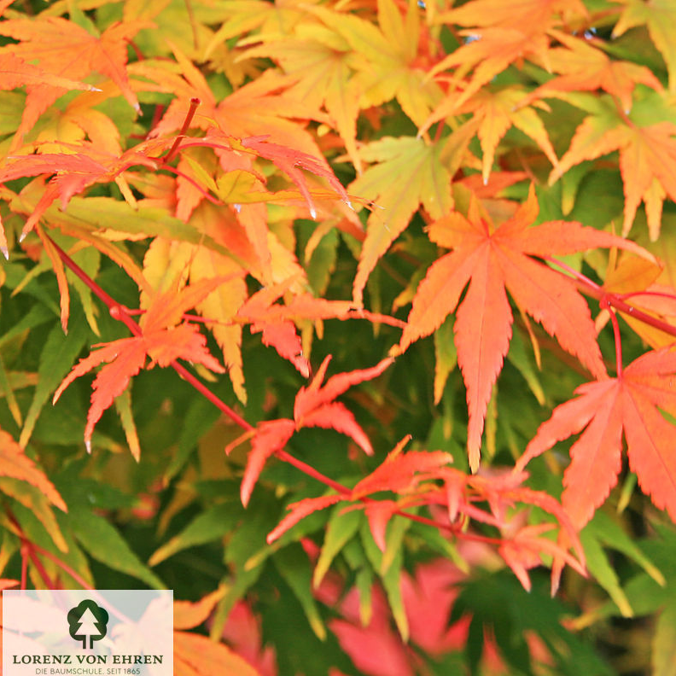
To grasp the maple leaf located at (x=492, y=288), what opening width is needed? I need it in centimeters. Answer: approximately 6.4 cm
